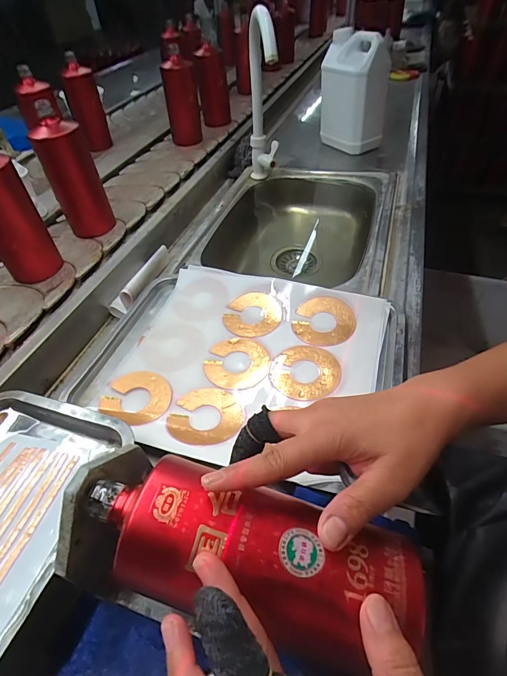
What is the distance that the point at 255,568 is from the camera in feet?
0.682

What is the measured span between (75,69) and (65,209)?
52.3 centimetres

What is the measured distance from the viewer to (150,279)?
1.996ft

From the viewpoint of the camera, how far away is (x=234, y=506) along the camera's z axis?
0.227 metres

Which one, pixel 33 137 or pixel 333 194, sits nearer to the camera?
pixel 33 137

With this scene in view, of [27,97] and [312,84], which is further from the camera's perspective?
[312,84]

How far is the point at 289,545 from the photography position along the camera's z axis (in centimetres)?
21.5

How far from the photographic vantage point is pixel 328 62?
2.938 feet

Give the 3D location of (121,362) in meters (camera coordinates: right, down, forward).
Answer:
(-0.174, 0.033, 0.489)

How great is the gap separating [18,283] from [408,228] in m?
0.669

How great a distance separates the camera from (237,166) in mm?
976

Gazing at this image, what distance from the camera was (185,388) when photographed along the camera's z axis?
44.9 centimetres

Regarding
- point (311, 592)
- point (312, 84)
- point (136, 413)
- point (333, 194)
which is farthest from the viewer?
point (312, 84)

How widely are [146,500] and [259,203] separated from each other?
0.793 meters

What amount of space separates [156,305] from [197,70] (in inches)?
27.74

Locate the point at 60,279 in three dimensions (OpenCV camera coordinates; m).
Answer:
(-0.312, -0.095, 0.598)

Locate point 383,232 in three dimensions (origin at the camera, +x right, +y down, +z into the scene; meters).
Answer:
(0.228, -0.185, 0.653)

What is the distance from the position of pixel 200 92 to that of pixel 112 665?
116.0 centimetres

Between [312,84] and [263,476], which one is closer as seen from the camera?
[263,476]

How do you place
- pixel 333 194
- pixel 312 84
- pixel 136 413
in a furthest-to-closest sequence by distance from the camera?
pixel 312 84 > pixel 333 194 > pixel 136 413

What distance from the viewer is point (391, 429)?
0.785 feet

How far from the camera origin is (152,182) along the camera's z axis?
0.854 metres

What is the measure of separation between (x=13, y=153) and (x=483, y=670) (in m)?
1.424
